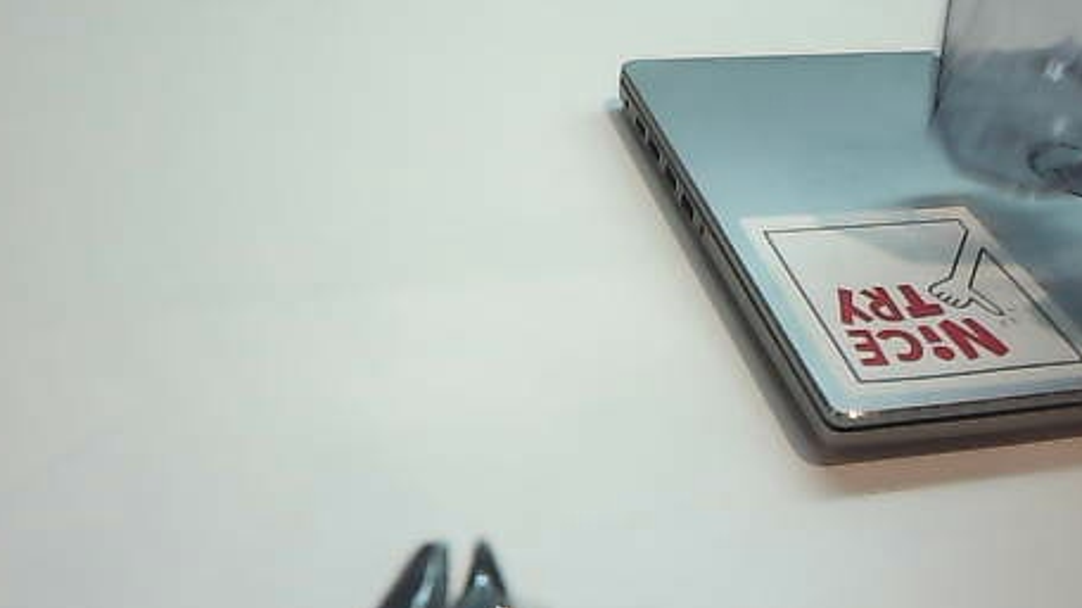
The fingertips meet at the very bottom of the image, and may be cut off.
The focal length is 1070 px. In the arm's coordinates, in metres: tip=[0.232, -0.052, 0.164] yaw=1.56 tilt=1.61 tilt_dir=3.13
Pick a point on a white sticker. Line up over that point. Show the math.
White sticker: pixel (919, 300)
Spot straight below the gripper: below the picture
Offset right in the picture ≈ 0.133 m
Offset up in the picture ≈ 0.230 m
Picture right, in the arm's axes = (cos(yaw), sin(yaw)) = (cos(1.56), sin(1.56)) = (0.011, 1.000)
Picture up, in the arm's axes = (-sin(yaw), cos(yaw)) = (-1.000, 0.011)
Move = offset right × picture right + offset up × picture up = 0.133 × (0.011, 1.000) + 0.230 × (-1.000, 0.011) = (-0.229, 0.136) m
Goal = tip + move = (0.232, -0.052) + (-0.229, 0.136) = (0.003, 0.084) m
Length of the move = √((-0.229)² + 0.136²) = 0.266 m
Lined up to begin with (within 0.02 m)? 0.266 ≥ 0.02, so no
